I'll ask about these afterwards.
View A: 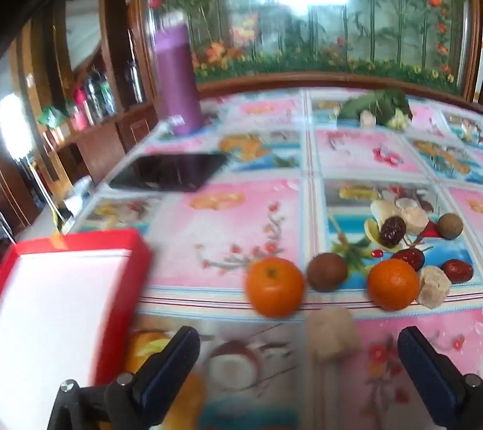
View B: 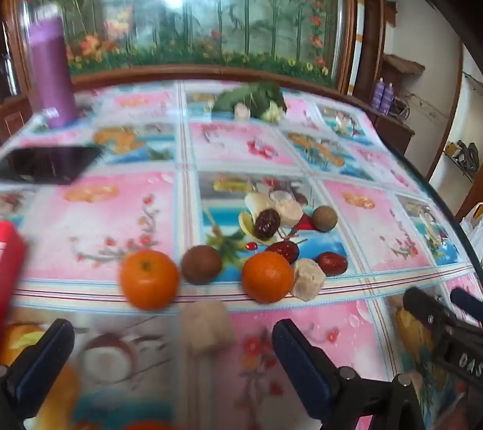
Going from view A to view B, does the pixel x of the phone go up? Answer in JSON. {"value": "no"}
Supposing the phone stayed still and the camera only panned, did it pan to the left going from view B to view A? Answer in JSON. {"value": "yes"}
